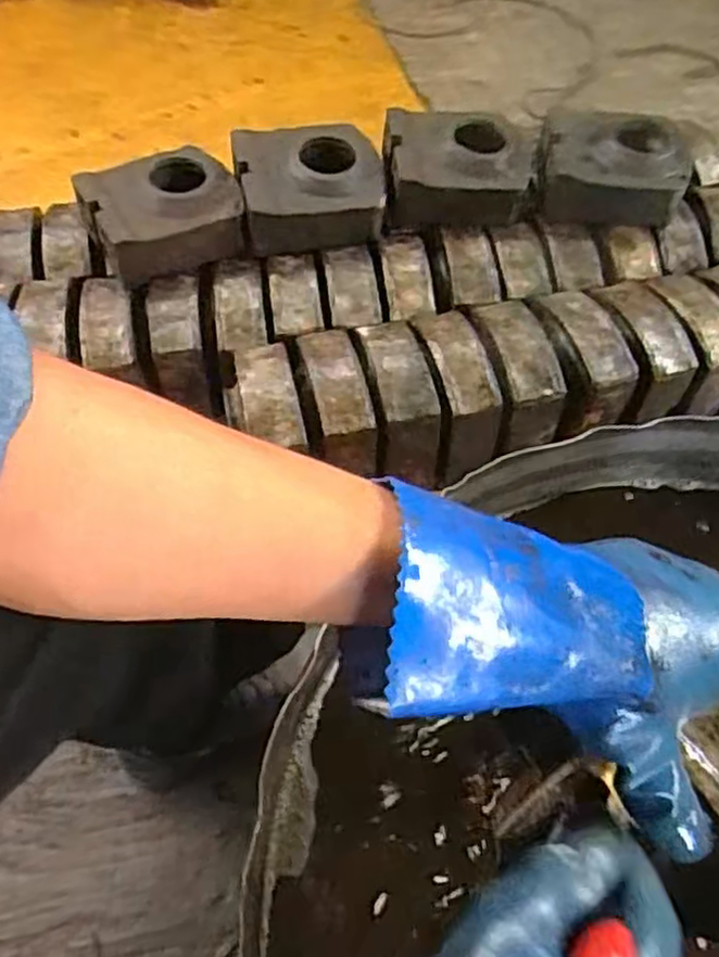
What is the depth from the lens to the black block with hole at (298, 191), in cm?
103.2
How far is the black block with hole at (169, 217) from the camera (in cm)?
99.8
